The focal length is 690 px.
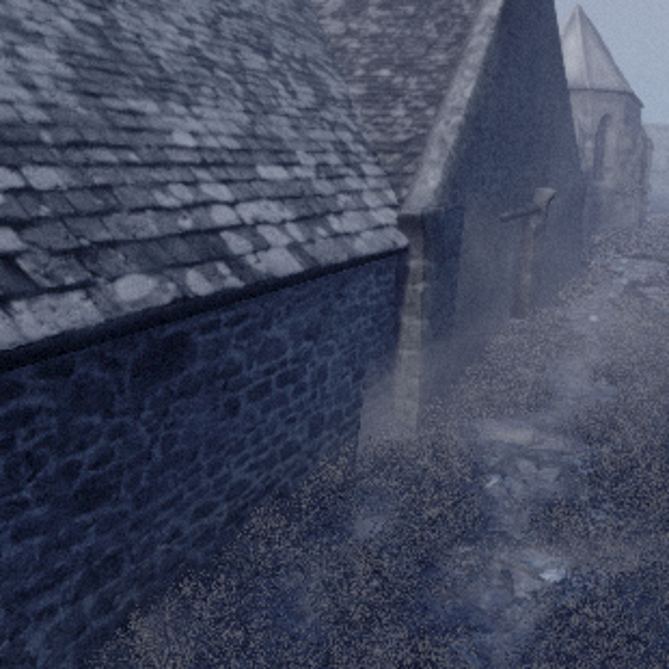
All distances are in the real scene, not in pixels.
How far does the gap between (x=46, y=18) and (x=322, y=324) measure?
4033 mm

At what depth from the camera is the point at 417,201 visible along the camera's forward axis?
9505 mm

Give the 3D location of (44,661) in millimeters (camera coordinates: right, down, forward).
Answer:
(-1879, 2174, 5335)

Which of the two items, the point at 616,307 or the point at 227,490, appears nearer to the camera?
the point at 227,490

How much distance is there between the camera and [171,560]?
20.8 feet

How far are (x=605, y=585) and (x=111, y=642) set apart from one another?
4.30 m

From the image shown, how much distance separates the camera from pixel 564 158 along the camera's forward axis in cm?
1777

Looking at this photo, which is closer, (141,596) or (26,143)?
(26,143)

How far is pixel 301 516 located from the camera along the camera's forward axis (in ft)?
24.5

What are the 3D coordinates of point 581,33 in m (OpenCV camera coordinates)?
(13.22, -16.19, 34.07)

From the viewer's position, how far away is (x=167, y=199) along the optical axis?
251 inches

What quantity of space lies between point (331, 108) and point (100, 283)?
21.4 ft

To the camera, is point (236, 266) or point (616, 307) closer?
point (236, 266)

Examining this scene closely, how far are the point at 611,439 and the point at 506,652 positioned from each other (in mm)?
4305

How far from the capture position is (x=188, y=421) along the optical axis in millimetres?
6228

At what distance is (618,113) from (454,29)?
85.7ft

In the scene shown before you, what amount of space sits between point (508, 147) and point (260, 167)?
6927 mm

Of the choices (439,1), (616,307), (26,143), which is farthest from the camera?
(616,307)

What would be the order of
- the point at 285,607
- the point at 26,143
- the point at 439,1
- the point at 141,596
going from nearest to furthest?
the point at 26,143 → the point at 141,596 → the point at 285,607 → the point at 439,1

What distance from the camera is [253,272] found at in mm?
6446

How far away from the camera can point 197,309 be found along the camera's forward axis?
229 inches

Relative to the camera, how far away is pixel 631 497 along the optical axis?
8002mm

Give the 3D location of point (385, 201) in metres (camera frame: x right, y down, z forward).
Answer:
(0.76, -1.91, 9.71)
